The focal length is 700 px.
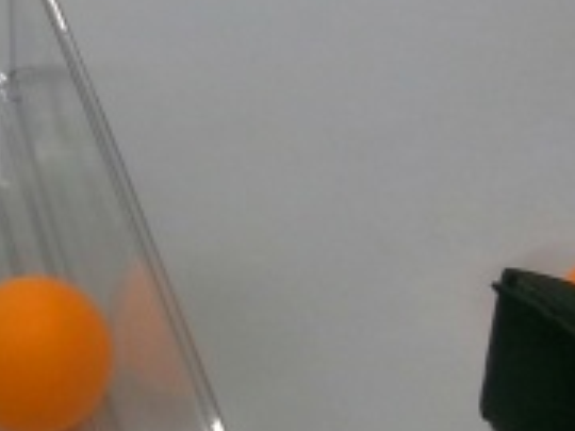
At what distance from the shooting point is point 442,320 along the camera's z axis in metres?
0.239

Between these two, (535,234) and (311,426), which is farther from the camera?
(535,234)

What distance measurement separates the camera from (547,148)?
304 mm

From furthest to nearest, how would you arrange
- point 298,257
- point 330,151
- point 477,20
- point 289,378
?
point 477,20 → point 330,151 → point 298,257 → point 289,378

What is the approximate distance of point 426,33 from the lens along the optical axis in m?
0.328

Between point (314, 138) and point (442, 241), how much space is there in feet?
0.196

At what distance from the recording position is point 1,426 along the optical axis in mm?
155

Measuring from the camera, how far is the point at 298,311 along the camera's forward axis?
0.738ft

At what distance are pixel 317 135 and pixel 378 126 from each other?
0.027m

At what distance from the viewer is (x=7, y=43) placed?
0.837 feet

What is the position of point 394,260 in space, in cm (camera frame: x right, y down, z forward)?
(3.5, 1.6, 24.8)

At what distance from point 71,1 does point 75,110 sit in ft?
0.197

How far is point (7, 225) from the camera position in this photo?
0.212m

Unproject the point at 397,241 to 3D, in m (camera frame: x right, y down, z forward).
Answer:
(0.037, 0.009, 0.254)

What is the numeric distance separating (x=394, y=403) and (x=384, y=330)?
0.98 inches

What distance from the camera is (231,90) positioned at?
0.275 meters

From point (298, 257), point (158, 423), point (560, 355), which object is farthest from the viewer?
point (298, 257)

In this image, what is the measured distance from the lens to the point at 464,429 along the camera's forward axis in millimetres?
217

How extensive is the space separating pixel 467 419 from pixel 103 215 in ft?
0.429

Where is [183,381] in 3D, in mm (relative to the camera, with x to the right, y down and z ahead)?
(-30, 49, 199)

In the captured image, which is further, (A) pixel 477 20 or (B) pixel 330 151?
(A) pixel 477 20

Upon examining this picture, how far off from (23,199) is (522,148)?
196 millimetres

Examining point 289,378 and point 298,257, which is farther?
point 298,257
